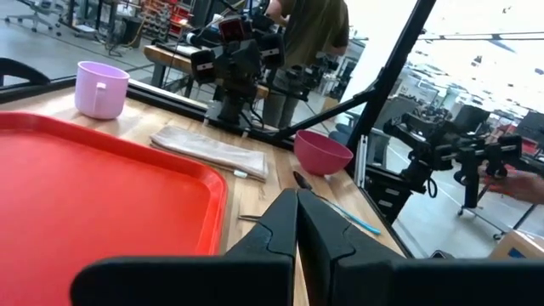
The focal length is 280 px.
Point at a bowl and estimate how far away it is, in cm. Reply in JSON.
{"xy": [324, 156], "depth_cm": 64.7}
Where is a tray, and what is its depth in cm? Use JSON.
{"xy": [106, 198], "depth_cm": 35.1}
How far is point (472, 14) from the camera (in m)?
3.89
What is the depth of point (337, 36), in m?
1.74
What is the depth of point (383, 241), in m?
0.51
